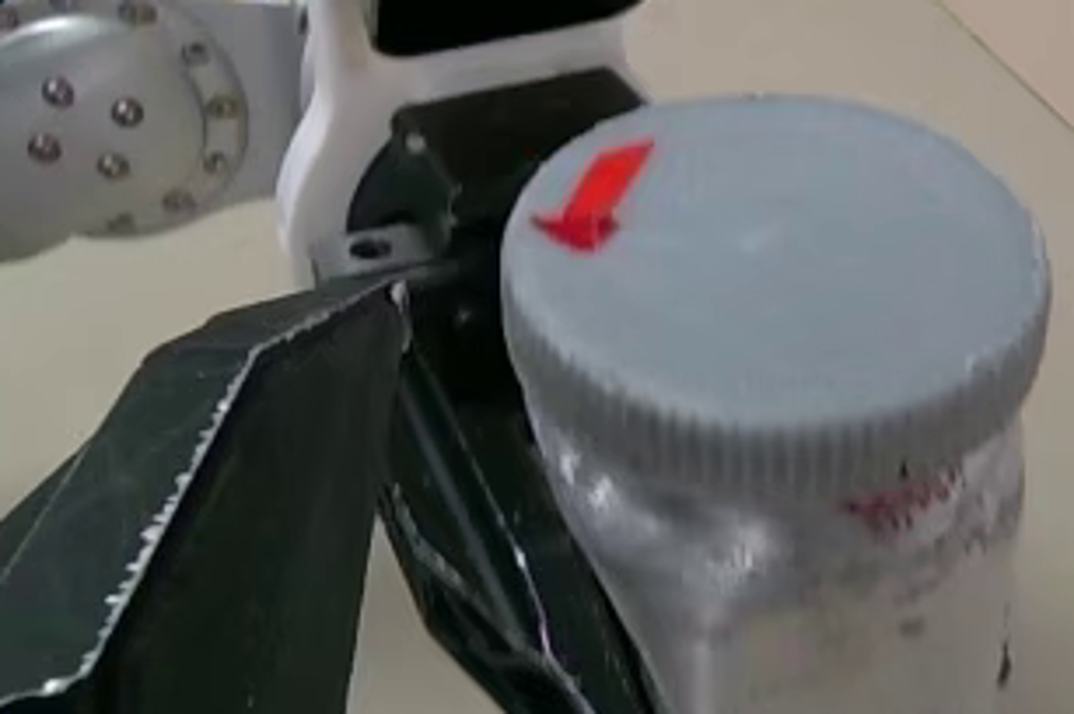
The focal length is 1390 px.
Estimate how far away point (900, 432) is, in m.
0.106
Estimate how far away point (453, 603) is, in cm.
15.1
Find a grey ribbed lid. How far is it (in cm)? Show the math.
Pixel: (813, 306)
Opposite edges: (505, 297), (1047, 297)
Size in pixels = 1047 - 505 = 542 px
Physical size ~ 4.4 cm
Distance from the camera = focal length * physical size / size in pixels = 1390 * 4.4 / 542 = 11.3 cm
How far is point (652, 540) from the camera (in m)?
0.113
